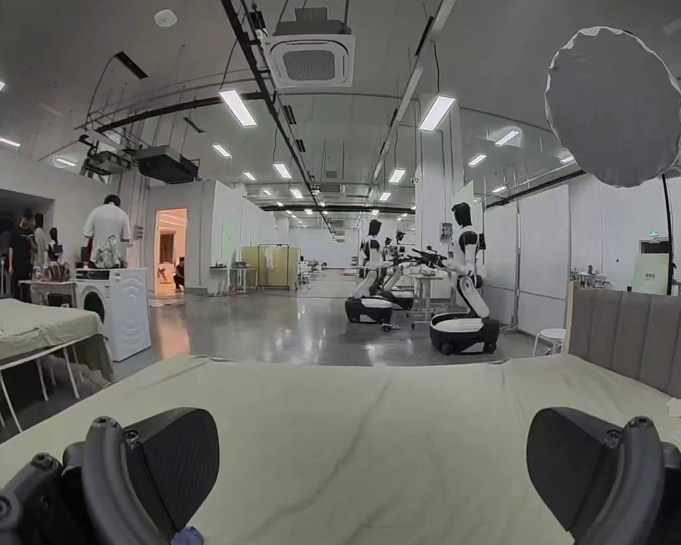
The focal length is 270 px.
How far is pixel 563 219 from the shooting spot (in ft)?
7.220

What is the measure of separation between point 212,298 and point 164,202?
10.513ft

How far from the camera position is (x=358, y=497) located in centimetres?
40.4

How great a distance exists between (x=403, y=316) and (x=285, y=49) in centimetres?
425.4

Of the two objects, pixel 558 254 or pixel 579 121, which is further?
pixel 558 254

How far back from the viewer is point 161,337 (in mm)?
3024

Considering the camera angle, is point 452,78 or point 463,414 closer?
point 463,414

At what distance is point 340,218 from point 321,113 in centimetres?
308.4

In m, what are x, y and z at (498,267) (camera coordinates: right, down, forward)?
(2.336, -0.080, 3.612)

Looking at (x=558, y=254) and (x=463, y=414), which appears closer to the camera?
(x=463, y=414)

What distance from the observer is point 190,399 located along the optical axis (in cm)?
76.7

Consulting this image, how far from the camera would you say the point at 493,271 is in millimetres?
3749

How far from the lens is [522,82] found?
169.06 inches

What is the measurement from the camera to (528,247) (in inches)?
113.20

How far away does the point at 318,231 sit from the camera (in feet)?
25.939

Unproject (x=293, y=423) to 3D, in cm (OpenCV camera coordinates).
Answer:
(-14.1, 41.5, 68.2)

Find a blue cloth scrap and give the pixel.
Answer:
[186, 543]

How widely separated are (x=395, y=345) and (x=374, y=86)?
589.5cm
